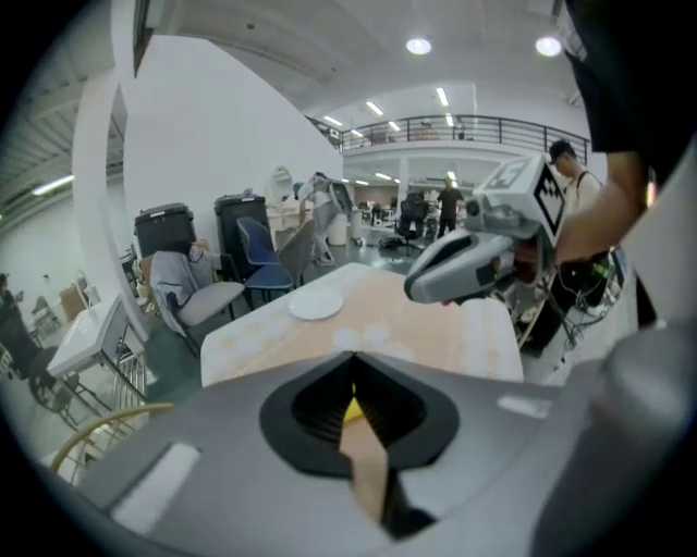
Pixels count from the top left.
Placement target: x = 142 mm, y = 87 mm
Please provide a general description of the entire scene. The photograph shows a wide-angle view of a spacious indoor workspace with white walls, chairs, dark bins and an upper level with a railing. In the foreground, a gripper is positioned before a table with a pale covering, while a person's arm holds another device bearing a black-and-white marker. Several people are visible in the background.
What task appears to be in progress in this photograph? A person appears to be operating hand-held grippers over a table, possibly to manipulate objects for a demonstration.
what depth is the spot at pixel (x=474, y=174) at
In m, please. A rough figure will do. 4.2 m
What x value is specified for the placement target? The specified x value for the placement target is 142 mm.
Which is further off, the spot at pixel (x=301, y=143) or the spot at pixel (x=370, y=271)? the spot at pixel (x=301, y=143)
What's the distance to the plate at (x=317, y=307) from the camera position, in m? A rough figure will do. 0.4 m
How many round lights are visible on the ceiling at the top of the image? There are two round lights on the ceiling at the top of the image.
